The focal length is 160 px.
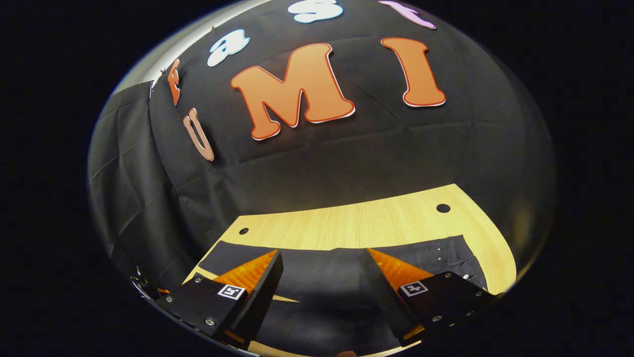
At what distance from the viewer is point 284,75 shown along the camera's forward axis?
366 mm

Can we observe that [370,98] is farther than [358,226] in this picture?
No

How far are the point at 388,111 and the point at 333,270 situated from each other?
1.757 feet

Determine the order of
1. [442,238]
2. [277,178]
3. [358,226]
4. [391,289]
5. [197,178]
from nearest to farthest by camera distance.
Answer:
1. [391,289]
2. [442,238]
3. [358,226]
4. [277,178]
5. [197,178]

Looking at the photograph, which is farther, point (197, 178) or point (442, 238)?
point (197, 178)

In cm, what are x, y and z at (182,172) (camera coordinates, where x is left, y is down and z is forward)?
(85.1, -7.1, 71.7)

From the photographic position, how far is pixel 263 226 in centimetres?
69.3

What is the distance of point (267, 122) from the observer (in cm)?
47.5

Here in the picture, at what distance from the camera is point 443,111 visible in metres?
0.356

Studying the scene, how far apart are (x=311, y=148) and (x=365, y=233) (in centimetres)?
36.3

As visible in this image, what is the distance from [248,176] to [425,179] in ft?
2.463

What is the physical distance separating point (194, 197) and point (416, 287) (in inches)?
43.71

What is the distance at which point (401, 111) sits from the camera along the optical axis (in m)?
0.395

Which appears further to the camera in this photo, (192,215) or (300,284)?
(192,215)

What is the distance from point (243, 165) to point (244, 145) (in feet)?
0.351

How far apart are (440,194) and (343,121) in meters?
0.506

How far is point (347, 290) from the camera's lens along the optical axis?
278 mm

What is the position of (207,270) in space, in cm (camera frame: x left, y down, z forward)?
(49.3, 44.3, 46.8)

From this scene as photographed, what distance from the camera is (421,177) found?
531 mm

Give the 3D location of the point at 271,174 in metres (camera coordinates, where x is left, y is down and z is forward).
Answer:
(0.189, -0.037, 0.619)

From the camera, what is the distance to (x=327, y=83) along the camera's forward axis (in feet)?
1.220

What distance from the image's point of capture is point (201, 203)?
0.803m

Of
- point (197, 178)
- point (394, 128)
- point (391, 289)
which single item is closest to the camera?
point (391, 289)
